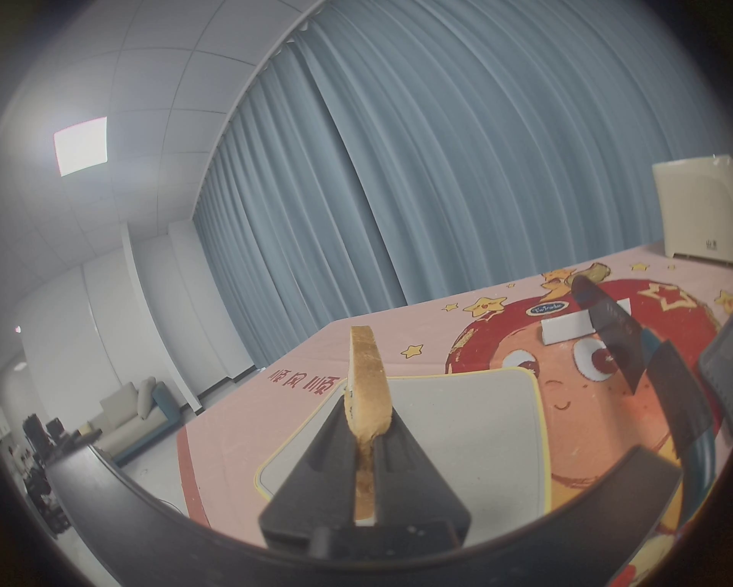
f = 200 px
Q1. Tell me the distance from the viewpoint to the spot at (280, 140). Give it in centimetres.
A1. 112.5

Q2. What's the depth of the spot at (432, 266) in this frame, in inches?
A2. 37.3

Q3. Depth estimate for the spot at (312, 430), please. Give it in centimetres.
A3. 20.7

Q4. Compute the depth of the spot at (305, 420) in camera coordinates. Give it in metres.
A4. 0.232

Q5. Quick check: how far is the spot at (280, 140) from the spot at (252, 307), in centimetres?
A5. 178.8

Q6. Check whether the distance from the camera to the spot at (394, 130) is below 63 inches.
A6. Yes

